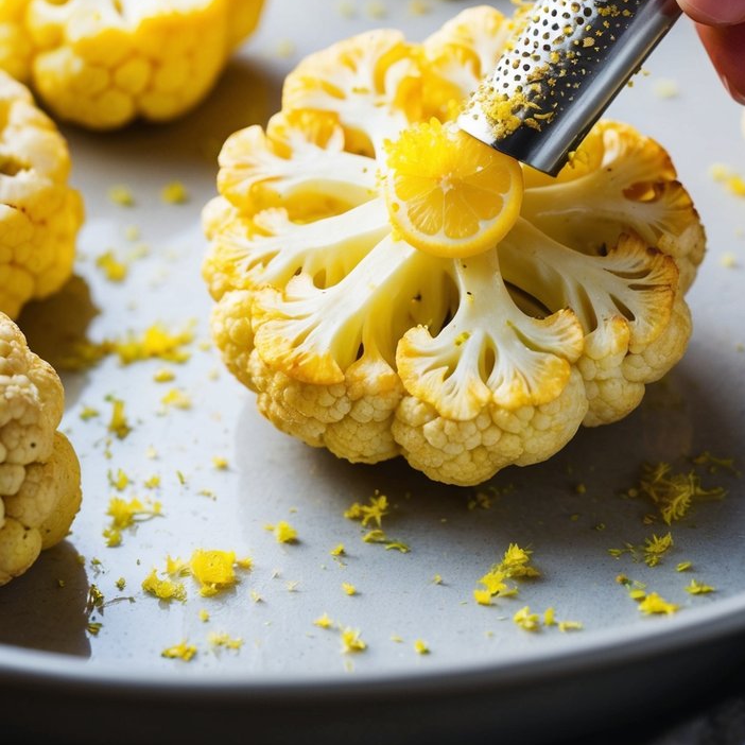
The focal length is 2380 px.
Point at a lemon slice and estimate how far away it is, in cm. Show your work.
Location: (450, 190)
Opposite edges: (386, 145), (508, 230)
Size in the image = sqrt((508 - 386)^2 + (230 - 145)^2) = 149 px
Physical size ≈ 2.6 cm
Distance = focal length * physical size / size in the image = 2380 * 2.6 / 149 = 41.5 cm
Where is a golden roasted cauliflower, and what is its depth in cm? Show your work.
Location: (429, 310)
Opposite edges: (208, 205), (683, 341)
Size in the image = sqrt((683 - 208)^2 + (341 - 205)^2) = 494 px
Physical size ≈ 8.6 cm
Distance = focal length * physical size / size in the image = 2380 * 8.6 / 494 = 41.4 cm
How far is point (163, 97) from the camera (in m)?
0.480
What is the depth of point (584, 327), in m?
0.408
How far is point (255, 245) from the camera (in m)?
0.418
